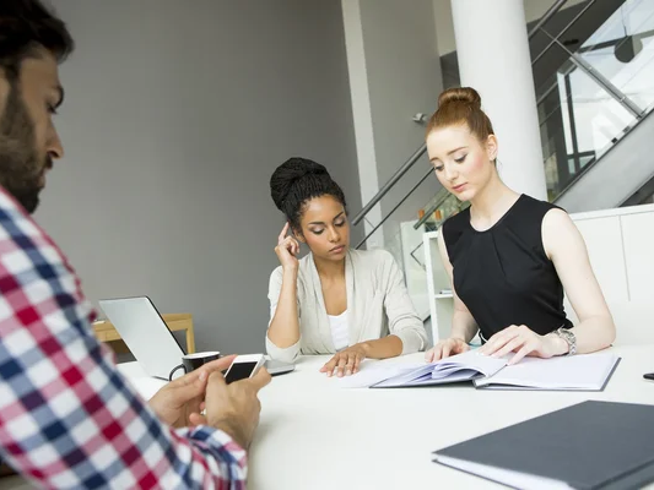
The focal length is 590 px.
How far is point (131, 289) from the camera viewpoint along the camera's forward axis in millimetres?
3720

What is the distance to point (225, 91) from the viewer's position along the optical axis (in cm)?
451

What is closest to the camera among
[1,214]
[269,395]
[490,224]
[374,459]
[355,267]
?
[1,214]

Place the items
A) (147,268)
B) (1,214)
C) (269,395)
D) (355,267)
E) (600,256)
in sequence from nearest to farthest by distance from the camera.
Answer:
(1,214)
(269,395)
(355,267)
(600,256)
(147,268)

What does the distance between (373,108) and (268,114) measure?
4.05ft

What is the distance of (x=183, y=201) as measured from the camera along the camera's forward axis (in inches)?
162

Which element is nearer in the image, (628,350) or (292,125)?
(628,350)

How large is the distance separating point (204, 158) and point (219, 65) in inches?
30.3

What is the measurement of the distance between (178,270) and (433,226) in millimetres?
1890

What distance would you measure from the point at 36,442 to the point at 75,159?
3.47 metres

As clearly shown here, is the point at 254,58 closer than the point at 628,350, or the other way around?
the point at 628,350

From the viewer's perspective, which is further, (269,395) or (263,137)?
(263,137)

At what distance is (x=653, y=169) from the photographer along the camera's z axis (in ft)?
11.2

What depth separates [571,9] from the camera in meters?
5.07

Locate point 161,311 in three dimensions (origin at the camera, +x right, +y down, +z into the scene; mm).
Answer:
(-1082, 437, 3844)

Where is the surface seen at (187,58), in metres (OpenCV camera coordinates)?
(-1.02, -1.36, 4.27)

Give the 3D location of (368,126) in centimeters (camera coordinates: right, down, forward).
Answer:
(40, -112, 556)

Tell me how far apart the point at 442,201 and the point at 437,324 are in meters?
1.24

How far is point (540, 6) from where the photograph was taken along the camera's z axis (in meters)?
5.89

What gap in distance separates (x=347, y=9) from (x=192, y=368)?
495cm

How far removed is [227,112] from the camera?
451 cm

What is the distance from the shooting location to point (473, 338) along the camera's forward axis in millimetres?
1900

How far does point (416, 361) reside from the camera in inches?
56.9
